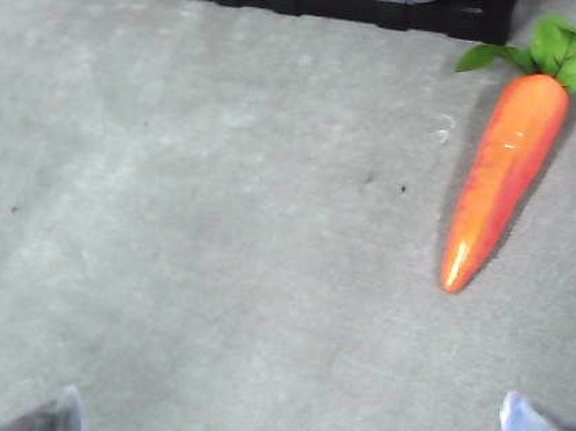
fingertip move to the carrot: Right: 13.4 centimetres / up: 4.1 centimetres / forward: 25.3 centimetres
